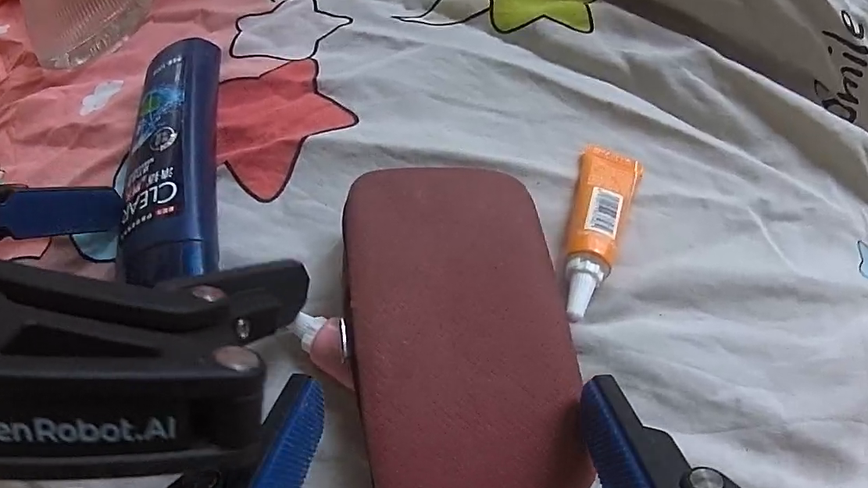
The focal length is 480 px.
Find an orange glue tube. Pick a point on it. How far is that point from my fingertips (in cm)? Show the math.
Where the fingertips would meet: at (454, 396), depth ≈ 12.9 cm
Orange glue tube: at (607, 183), depth ≈ 16.0 cm
Ahead = object depth - fingertip depth = 16.0 - 12.9 = 3.1 cm
Right of the fingertips ≈ 5.3 cm
Down from the fingertips ≈ -6.5 cm
Distance = √(ahead² + right² + down²) = √(3.1² + 5.3² + (-6.5)²) = 8.9 cm
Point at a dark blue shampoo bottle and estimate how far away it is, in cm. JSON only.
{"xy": [169, 232], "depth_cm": 12.8}
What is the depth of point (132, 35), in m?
0.23
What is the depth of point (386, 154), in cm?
17.2
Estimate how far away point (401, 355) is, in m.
0.12
